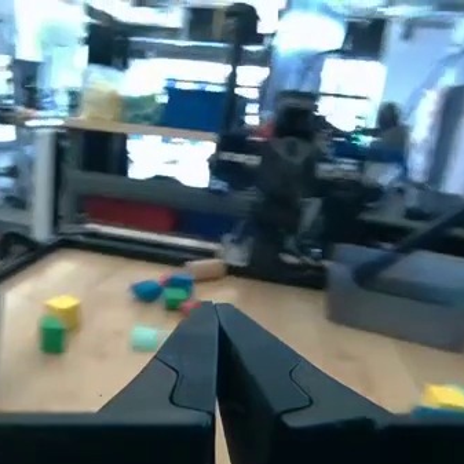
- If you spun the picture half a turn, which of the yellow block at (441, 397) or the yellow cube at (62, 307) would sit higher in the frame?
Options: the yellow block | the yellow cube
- the yellow block
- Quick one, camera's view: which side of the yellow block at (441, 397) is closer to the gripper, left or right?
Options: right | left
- left
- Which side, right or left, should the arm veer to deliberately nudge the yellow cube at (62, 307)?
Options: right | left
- left
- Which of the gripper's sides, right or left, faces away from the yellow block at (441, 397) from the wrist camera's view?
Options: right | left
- left
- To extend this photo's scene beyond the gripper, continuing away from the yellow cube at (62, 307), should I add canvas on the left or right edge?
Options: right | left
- right
